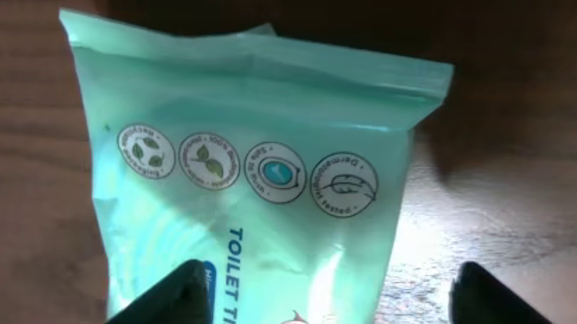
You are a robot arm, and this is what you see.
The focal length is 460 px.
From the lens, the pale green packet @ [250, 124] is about 9.9 centimeters away.
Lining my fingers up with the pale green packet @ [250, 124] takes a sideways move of 1.6 centimeters to the left.
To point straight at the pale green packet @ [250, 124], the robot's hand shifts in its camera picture up.
